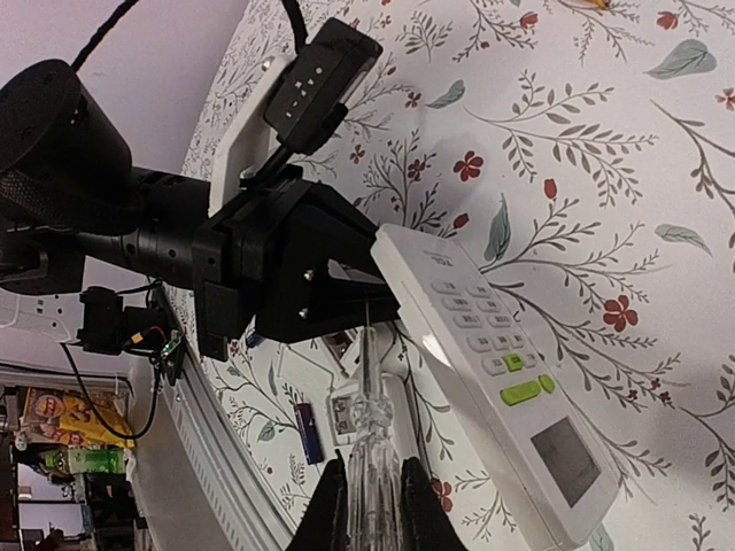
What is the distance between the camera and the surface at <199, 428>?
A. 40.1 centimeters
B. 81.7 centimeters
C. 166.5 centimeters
A.
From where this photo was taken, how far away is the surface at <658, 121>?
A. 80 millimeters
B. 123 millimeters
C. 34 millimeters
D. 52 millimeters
B.
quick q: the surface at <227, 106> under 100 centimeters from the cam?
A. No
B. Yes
B.
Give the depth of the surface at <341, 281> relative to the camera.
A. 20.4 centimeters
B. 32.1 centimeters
A.
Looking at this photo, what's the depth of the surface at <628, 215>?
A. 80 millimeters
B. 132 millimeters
B.
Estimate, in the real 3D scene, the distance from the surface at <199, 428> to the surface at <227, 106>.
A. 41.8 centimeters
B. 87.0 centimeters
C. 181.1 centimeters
A.
